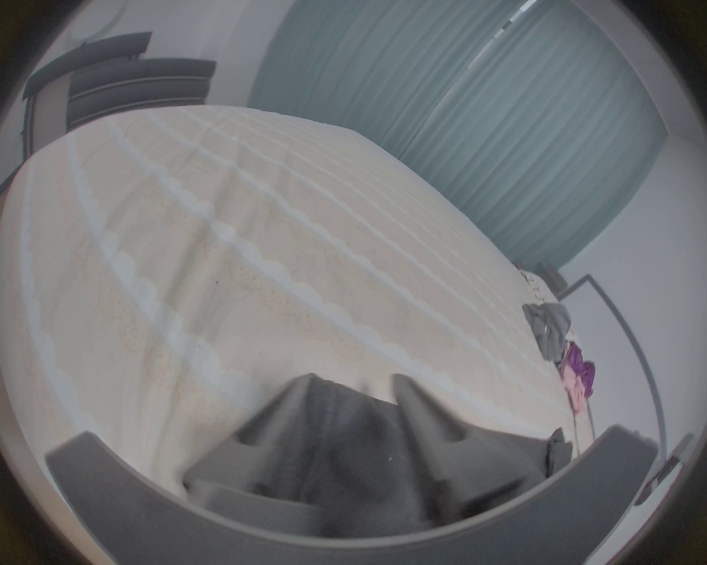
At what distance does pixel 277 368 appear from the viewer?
0.325 ft

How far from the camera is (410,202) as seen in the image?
440mm

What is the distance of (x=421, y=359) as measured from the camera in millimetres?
157

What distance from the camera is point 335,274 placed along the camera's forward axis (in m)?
0.165

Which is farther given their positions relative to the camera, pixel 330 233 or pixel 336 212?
pixel 336 212

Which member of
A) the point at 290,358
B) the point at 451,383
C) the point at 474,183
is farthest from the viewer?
the point at 474,183

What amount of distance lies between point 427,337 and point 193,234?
0.220m

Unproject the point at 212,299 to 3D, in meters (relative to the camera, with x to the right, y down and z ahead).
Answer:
(-0.085, 0.010, 0.101)

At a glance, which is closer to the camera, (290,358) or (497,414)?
(290,358)

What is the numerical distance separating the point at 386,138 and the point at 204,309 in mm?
1594

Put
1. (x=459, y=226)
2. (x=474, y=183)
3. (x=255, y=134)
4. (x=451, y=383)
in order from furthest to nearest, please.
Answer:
1. (x=474, y=183)
2. (x=459, y=226)
3. (x=255, y=134)
4. (x=451, y=383)

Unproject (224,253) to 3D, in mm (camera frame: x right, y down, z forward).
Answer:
(-91, -21, 121)

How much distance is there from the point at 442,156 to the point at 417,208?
112.7cm

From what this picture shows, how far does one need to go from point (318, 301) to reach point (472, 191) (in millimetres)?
1573

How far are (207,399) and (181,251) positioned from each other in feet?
0.319

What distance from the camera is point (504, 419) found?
157 millimetres

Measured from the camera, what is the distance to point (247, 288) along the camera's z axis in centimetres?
11.7

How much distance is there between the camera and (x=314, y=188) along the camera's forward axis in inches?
9.39

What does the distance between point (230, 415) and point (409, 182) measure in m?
0.746

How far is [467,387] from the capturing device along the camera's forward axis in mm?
162

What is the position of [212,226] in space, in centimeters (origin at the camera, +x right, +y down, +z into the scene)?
(-11.0, -4.5, 12.7)

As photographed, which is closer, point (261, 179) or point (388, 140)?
point (261, 179)

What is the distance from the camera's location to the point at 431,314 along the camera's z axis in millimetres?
201
